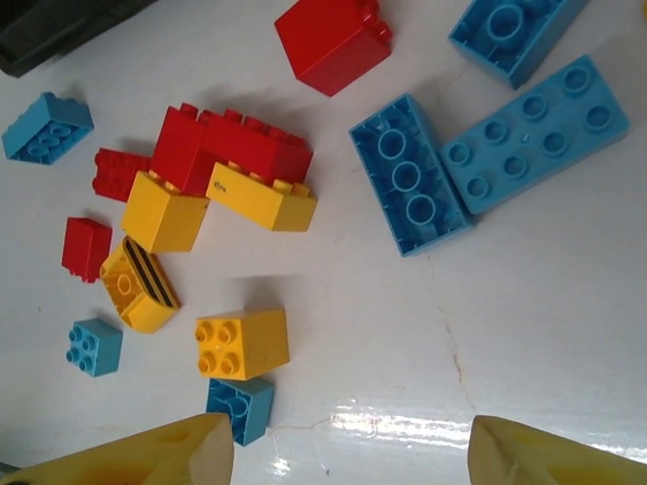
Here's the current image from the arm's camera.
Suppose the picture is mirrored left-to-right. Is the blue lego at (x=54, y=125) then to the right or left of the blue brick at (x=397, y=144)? right
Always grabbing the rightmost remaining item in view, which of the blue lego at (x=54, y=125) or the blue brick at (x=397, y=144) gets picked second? the blue lego
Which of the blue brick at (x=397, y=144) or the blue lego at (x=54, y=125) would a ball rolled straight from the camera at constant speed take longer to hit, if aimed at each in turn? the blue lego
